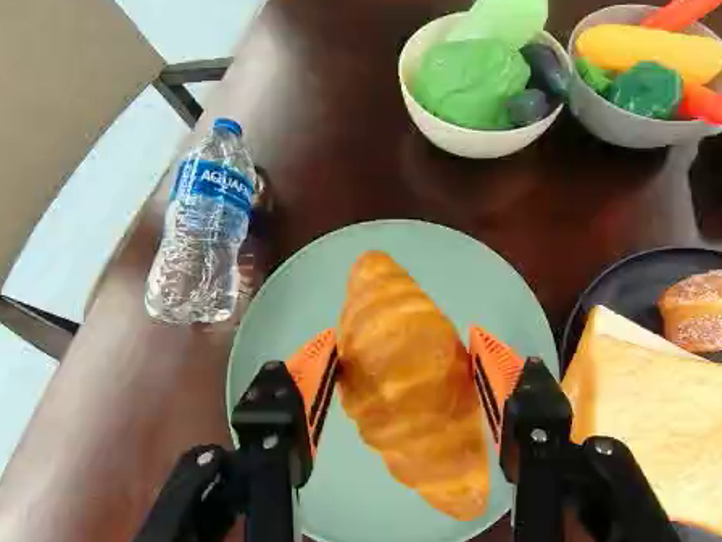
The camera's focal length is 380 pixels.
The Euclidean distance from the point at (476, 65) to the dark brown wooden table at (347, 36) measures 9.4 in.
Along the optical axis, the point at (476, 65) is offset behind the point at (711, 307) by 2.8 in.
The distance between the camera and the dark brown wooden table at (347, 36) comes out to 19.4 in.
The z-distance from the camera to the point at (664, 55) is 13.3 in.
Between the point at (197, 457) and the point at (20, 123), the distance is 23.9 in.
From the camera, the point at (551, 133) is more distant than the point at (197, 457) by 10.7 in.
